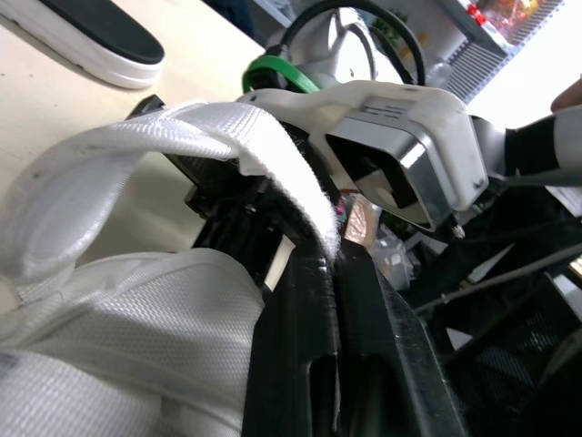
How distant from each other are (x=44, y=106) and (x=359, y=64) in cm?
18.1

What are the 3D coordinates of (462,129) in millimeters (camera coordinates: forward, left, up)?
(113, -54, 28)

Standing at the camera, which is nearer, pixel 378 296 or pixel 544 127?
pixel 378 296

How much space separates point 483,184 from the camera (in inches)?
4.91

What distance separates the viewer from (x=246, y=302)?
99mm

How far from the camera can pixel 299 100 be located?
15.0 centimetres

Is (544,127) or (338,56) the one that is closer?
(338,56)

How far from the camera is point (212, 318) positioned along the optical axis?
0.300 feet

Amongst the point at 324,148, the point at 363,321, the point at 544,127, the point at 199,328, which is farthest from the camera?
the point at 544,127

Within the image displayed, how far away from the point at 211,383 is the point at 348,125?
0.090 metres

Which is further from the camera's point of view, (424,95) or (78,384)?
(424,95)

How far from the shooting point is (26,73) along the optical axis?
8.34 inches

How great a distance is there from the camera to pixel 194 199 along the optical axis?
0.167 metres

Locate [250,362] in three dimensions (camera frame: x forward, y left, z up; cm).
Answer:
(6.0, 0.7, -2.4)

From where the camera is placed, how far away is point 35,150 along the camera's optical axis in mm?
180

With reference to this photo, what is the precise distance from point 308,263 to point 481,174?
0.268 ft

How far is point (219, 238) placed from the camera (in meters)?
0.144

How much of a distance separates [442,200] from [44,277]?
4.73 inches

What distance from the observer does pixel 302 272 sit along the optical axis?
0.073 meters

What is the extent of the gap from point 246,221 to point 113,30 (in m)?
0.214

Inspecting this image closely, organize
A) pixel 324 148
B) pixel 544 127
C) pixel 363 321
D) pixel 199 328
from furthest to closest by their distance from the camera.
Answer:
pixel 544 127 > pixel 324 148 > pixel 199 328 > pixel 363 321

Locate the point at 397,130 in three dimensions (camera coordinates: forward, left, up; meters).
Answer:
(0.110, -0.033, 0.027)
